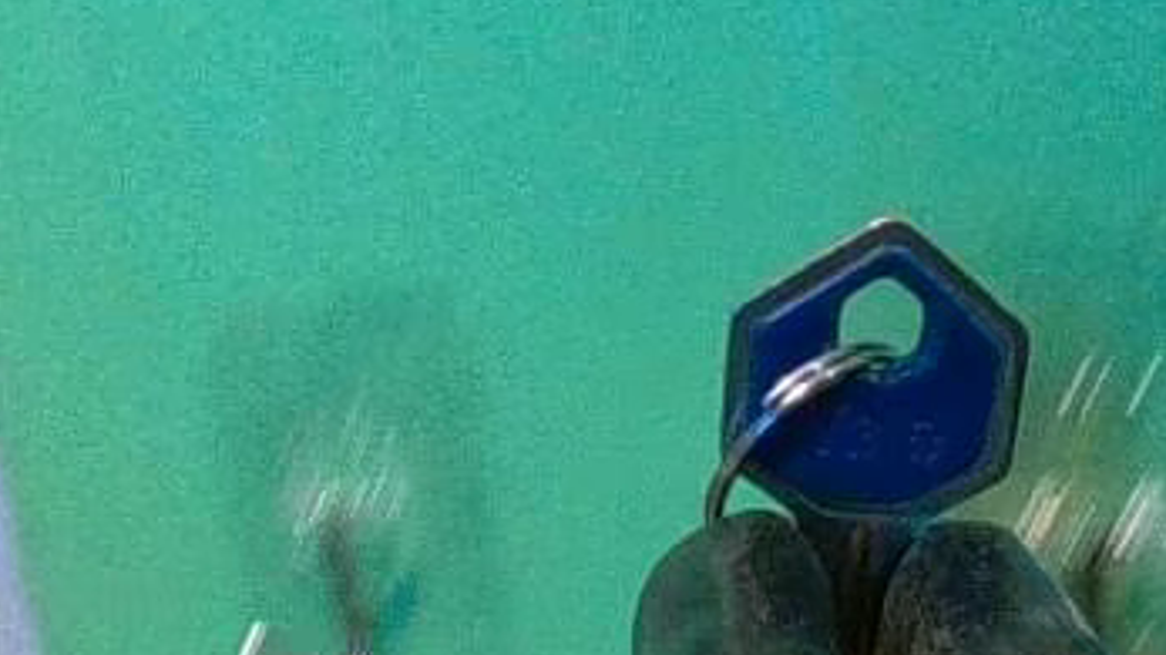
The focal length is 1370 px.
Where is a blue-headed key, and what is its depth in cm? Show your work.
Location: (878, 394)
Edge pixels: (727, 357), (1024, 390)
Span in pixels = √((1024 − 727)² + (390 − 357)²) = 299 px
Physical span ≈ 2.2 cm
Distance = focal length × physical span / span in pixels = 1370 × 2.2 / 299 = 10.1 cm
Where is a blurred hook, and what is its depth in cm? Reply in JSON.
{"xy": [1154, 525], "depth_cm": 11.7}
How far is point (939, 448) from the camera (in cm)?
9.9
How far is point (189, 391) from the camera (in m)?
0.182
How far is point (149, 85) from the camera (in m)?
0.174
